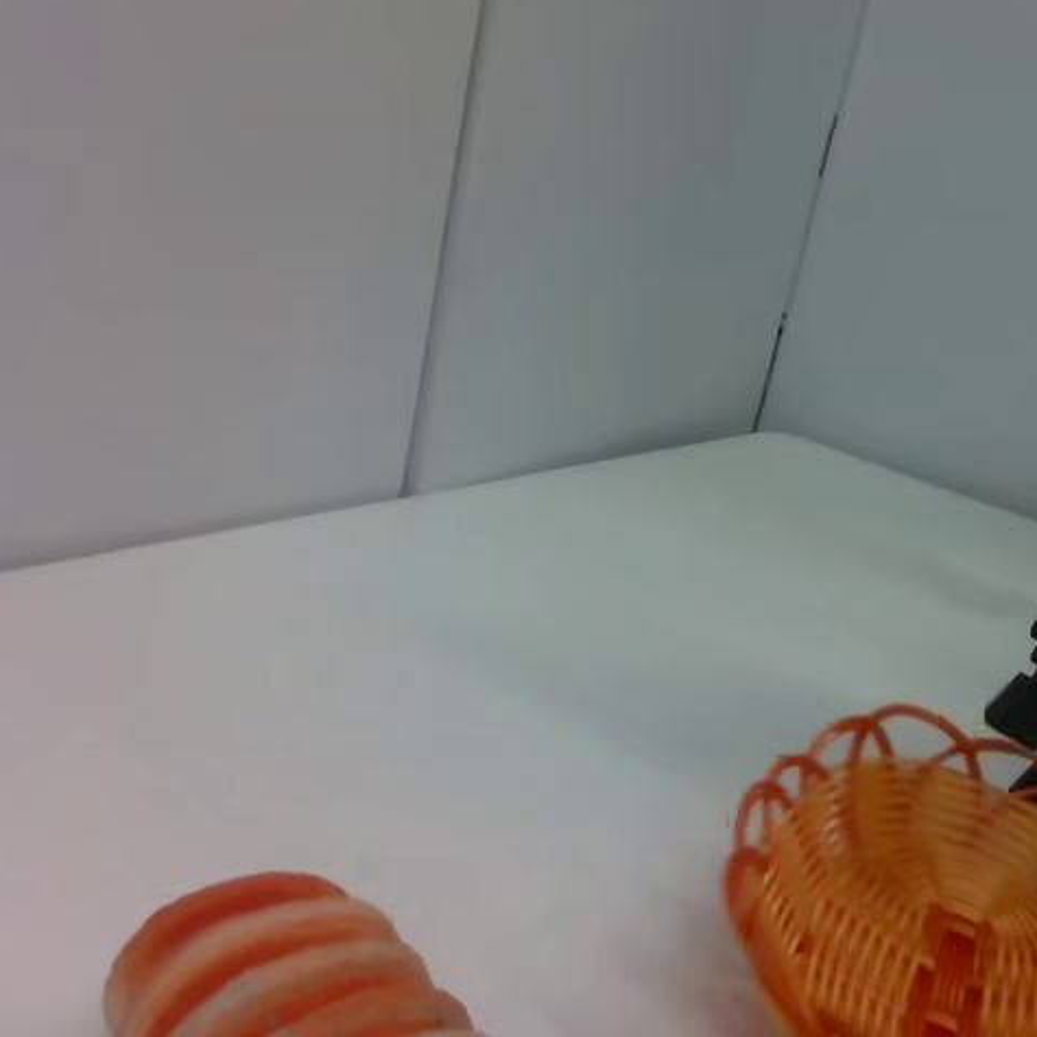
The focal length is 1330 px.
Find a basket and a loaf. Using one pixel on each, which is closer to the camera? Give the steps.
Basket: pixel (976, 909), depth ≈ 37.0 cm
Loaf: pixel (276, 959), depth ≈ 24.9 cm
Comparison: 24.9 < 37.0
Answer: loaf
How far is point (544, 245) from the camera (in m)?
0.654
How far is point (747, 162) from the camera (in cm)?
79.7
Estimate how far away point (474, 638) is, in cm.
50.2
